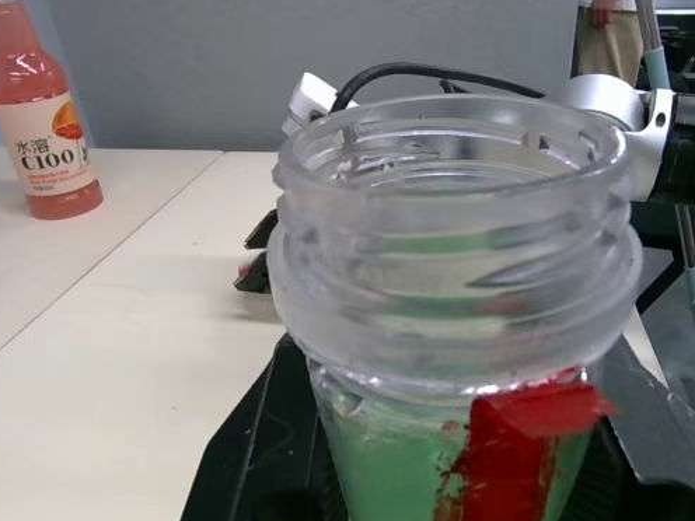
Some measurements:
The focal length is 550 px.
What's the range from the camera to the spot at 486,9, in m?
~0.575 m
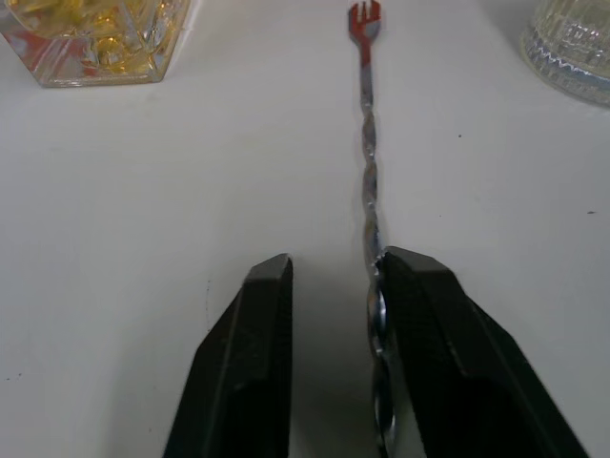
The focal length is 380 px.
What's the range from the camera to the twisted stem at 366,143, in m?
~0.125 m
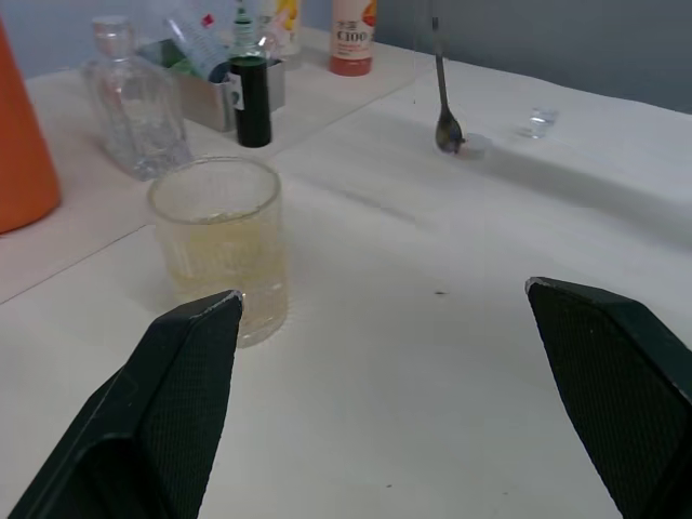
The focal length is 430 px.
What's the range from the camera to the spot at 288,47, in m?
~0.604 m
